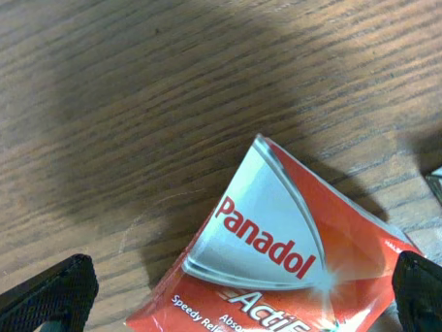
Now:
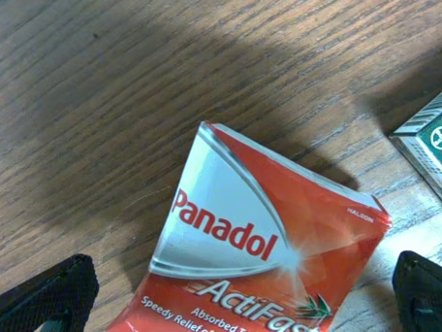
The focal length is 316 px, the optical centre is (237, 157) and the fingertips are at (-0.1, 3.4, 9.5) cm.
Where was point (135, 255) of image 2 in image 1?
[157, 251]
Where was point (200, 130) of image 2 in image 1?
[255, 142]
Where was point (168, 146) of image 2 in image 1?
[208, 149]
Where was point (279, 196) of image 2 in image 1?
[323, 219]
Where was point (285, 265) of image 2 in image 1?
[318, 286]
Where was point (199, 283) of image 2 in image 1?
[231, 291]
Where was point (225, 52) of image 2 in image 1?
[281, 68]
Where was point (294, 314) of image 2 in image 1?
out of view
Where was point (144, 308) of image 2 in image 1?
[174, 306]
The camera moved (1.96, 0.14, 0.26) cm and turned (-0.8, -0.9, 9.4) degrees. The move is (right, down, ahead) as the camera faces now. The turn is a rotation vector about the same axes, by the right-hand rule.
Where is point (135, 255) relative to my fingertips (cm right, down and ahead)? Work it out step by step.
In image 1: (157, 251)
Lens distortion: small
Corrected for the turn = (157, 251) rotated by (0.8, 0.9, -9.4) degrees = (178, 257)
Parallax in x = 178 - 135 = 43 px
Pixels from centre = 178 - 237 = -59 px
Depth = (focal length · move right - pixels from centre · move ahead) / parallax = (316 · 1.96 - (-59) · 0.26) / 43 = (619.36 - (-15.34)) / 43 = 634.7 / 43 = 14.8 cm
Right of the camera = (x - centre x) · depth / focal length = (135 - 237) · 14.8 / 316 = -4.8 cm
Down from the camera = (y - centre y) · depth / focal length = (255 - 157) · 14.8 / 316 = 4.6 cm
From the fingertips = (right, down, depth) - fingertips = (-4.8, 4.6, 14.8) - (-0.1, 3.4, 9.5) = (-4.7, 1.2, 5.3) cm
Between the fingers? no
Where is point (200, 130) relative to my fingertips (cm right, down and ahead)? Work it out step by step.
In image 1: (255, 142)
Lens distortion: small
Corrected for the turn = (255, 142) rotated by (0.8, 0.9, -9.4) degrees = (257, 134)
Parallax in x = 257 - 200 = 57 px
Pixels from centre = 257 - 237 = 20 px
Depth = (focal length · move right - pixels from centre · move ahead) / parallax = (316 · 1.96 - 20 · 0.26) / 57 = (619.36 - 5.2) / 57 = 614.16 / 57 = 10.8 cm
Right of the camera = (x - centre x) · depth / focal length = (200 - 237) · 10.8 / 316 = -1.3 cm
Down from the camera = (y - centre y) · depth / focal length = (130 - 157) · 10.8 / 316 = -0.9 cm
From the fingertips = (right, down, depth) - fingertips = (-1.3, -0.9, 10.8) - (-0.1, 3.4, 9.5) = (-1.2, -4.3, 1.3) cm
Between the fingers? no
